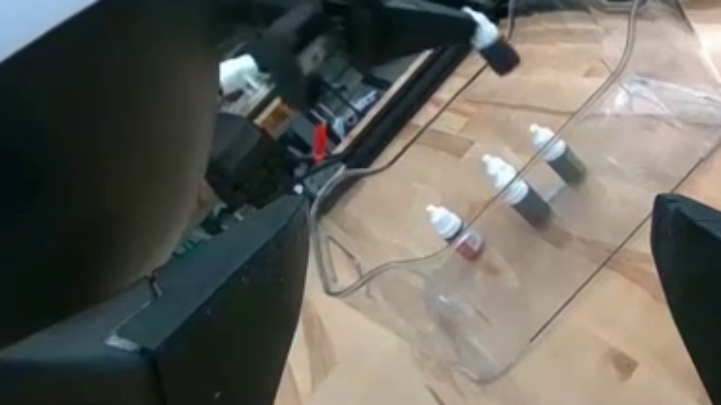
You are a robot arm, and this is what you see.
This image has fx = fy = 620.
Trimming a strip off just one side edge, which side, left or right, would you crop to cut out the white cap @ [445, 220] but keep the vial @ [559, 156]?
Left.

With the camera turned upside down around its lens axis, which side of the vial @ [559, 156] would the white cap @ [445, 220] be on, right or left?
Right.

